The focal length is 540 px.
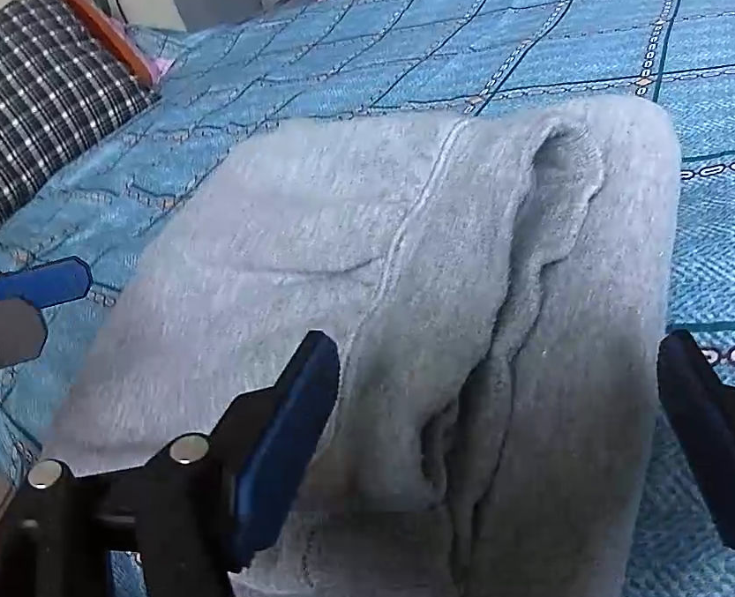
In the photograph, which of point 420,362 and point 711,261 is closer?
point 420,362

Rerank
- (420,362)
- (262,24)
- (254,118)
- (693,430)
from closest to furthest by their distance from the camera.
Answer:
1. (693,430)
2. (420,362)
3. (254,118)
4. (262,24)

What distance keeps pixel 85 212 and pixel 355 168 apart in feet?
1.58

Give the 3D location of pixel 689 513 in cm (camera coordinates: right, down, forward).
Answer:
(8.1, 6.3, 11.9)

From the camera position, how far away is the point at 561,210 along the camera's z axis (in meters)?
0.17

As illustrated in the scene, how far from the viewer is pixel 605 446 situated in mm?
129

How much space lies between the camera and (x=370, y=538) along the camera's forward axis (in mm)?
126

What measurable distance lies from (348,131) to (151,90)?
3.002 feet

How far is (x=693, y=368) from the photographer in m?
0.10

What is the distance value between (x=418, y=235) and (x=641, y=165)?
0.09 m

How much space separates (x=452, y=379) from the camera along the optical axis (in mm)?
139

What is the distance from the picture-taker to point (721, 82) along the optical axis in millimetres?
281

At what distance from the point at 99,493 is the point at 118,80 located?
0.95 metres

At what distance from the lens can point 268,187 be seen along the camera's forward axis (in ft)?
0.76

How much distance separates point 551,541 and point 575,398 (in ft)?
0.14

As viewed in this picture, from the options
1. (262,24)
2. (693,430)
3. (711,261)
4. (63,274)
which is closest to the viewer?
(693,430)

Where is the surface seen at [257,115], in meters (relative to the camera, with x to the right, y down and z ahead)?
(-0.130, -0.199, 0.579)

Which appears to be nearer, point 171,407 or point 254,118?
point 171,407

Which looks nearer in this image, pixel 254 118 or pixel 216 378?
pixel 216 378

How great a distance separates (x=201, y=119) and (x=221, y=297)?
0.52 metres

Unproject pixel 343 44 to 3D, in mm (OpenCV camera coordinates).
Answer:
(-46, -358, 718)

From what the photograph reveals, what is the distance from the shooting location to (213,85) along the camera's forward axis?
30.80 inches

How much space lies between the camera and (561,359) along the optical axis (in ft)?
0.48
